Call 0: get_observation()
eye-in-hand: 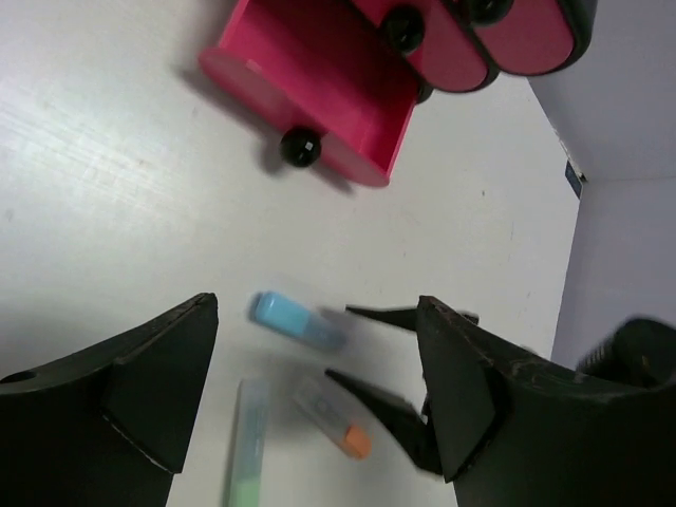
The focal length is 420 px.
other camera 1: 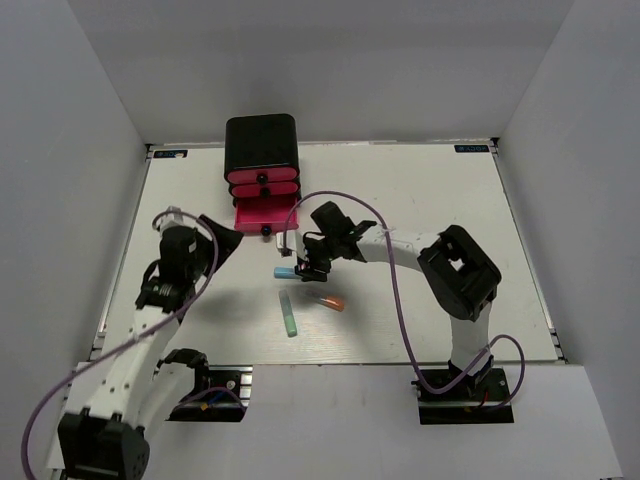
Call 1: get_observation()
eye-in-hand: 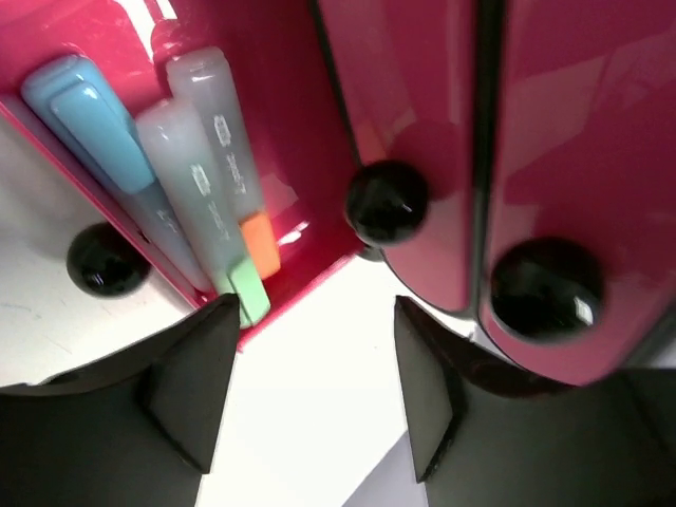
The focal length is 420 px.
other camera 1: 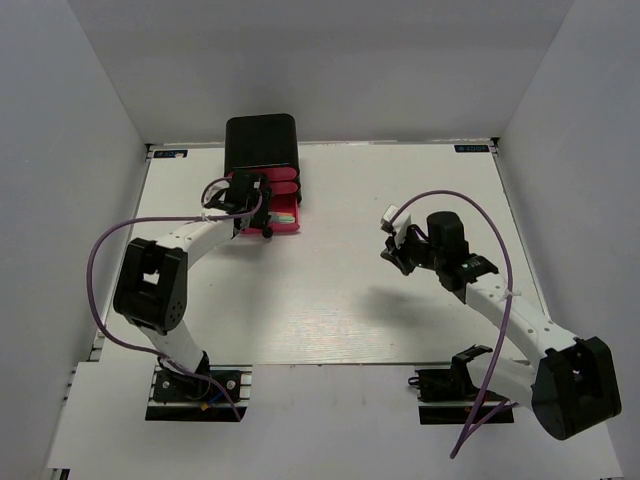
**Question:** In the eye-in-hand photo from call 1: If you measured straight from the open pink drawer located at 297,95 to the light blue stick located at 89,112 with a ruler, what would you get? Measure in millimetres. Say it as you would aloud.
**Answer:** Ninety-seven millimetres.

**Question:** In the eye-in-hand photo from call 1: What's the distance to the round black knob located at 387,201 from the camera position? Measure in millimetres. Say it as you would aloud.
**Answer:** One hundred forty-one millimetres.

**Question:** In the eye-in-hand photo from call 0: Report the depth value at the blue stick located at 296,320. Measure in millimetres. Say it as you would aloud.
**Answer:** Three hundred twenty-seven millimetres.

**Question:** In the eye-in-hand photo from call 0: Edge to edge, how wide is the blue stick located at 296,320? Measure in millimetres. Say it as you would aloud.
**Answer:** Twenty-four millimetres.

